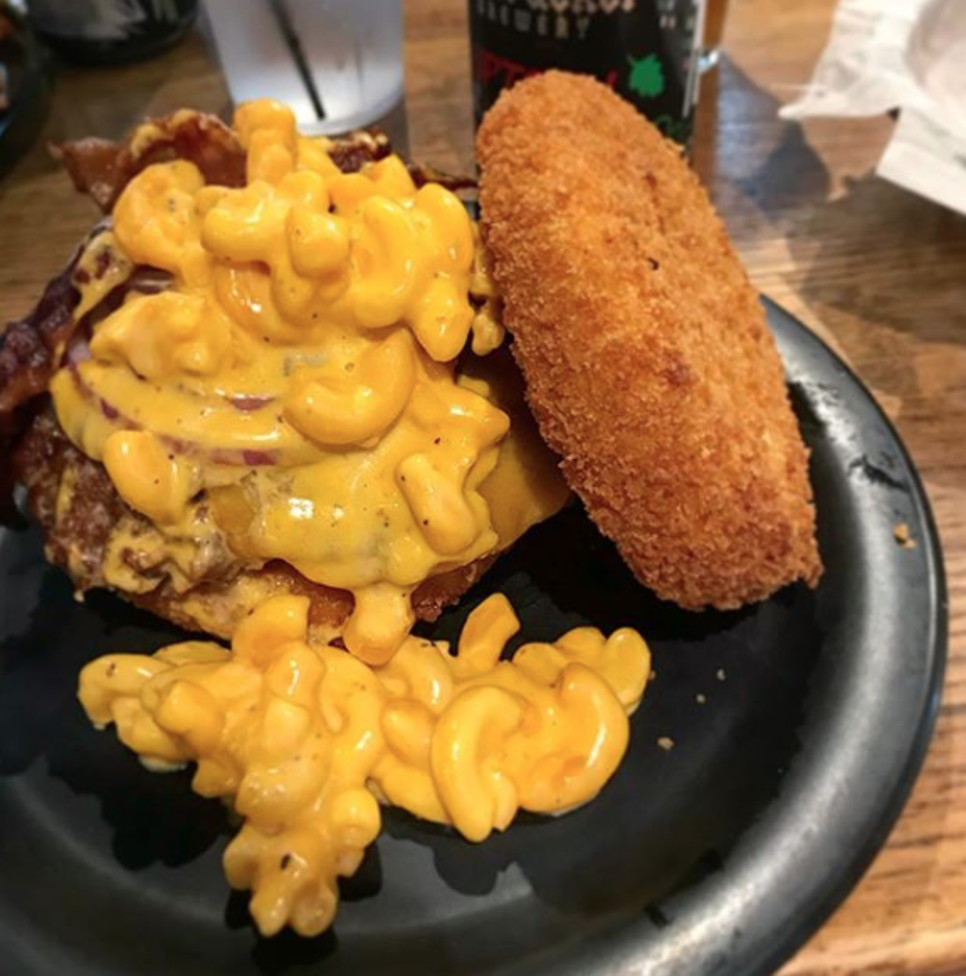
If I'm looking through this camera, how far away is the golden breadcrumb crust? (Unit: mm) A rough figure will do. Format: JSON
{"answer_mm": 328}
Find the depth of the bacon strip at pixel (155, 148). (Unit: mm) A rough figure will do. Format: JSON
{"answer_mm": 385}
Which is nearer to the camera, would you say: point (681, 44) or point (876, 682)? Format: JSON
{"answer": "point (876, 682)"}
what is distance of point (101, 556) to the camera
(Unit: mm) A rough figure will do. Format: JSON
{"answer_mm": 358}
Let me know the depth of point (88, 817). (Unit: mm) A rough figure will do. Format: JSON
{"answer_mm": 330}
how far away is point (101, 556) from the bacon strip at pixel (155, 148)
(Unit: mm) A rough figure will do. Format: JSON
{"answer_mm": 96}
